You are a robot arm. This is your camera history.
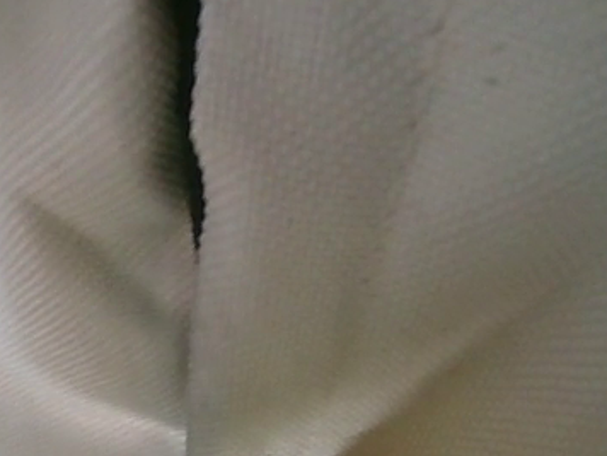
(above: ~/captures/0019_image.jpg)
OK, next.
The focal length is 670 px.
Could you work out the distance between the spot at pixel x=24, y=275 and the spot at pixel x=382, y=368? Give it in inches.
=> approx. 1.6 in
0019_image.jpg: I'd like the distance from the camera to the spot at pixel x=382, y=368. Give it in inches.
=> approx. 2.8 in
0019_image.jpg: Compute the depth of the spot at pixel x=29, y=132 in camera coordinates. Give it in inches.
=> approx. 2.6 in
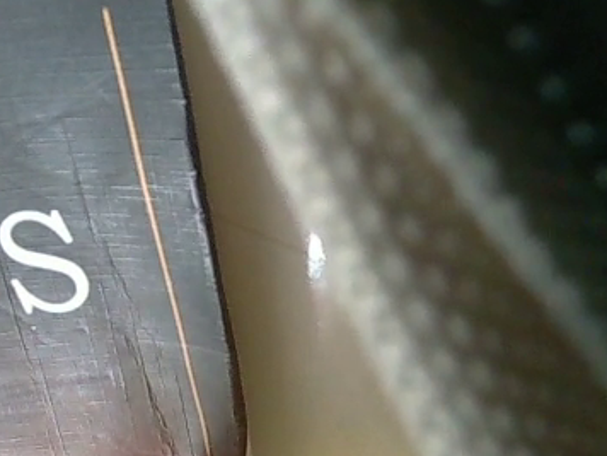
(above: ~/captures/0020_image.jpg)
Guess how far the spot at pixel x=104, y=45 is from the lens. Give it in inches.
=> approx. 2.9 in
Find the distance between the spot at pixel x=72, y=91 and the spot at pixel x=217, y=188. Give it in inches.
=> approx. 0.8 in
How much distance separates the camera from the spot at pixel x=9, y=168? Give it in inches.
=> approx. 3.0 in
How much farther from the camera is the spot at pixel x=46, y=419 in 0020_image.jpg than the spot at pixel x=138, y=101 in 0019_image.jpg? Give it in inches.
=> 1.0 in
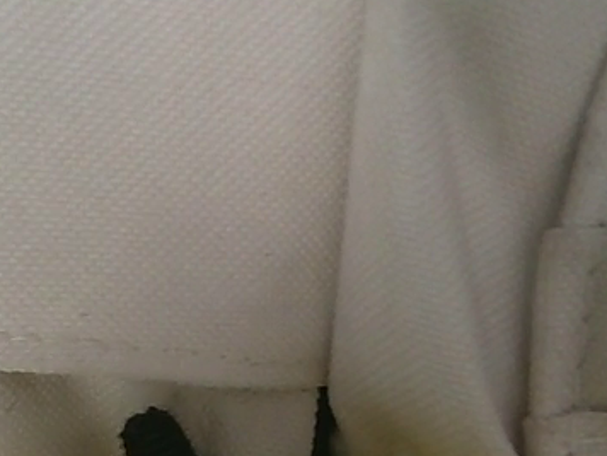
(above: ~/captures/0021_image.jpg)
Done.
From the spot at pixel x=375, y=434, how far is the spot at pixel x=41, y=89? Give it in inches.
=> approx. 2.0 in
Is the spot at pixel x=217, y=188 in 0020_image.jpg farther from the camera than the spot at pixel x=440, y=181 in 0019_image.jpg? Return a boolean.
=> true
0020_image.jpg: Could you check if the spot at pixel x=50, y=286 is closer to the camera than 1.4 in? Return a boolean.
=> false
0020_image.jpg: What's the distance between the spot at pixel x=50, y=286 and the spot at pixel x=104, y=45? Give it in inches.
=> approx. 1.2 in
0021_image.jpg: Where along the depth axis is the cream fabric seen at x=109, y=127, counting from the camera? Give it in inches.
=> approx. 2.7 in
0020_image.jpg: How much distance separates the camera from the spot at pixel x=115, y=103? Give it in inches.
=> approx. 3.0 in
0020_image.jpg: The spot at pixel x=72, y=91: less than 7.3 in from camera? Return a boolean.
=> true
